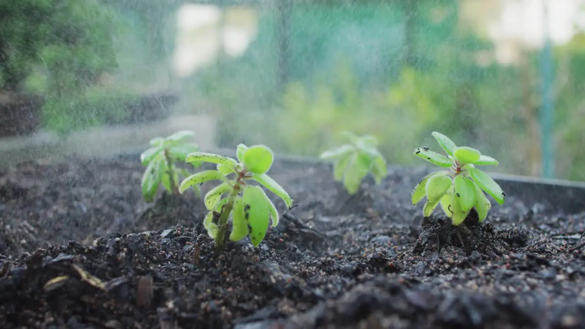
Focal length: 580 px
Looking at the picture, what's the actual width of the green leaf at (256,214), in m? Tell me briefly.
The physical width of the green leaf at (256,214) comes out to 0.016 m.

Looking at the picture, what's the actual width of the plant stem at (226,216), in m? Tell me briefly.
The physical width of the plant stem at (226,216) comes out to 0.006 m.

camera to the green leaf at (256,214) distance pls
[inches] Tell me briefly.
Seen from the camera, the green leaf at (256,214) lies at a depth of 14.3 in.

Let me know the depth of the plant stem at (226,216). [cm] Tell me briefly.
Along the camera's viewing axis, the plant stem at (226,216) is 38.4 cm out.

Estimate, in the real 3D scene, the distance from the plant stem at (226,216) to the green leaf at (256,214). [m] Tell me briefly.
The plant stem at (226,216) and the green leaf at (256,214) are 0.030 m apart.

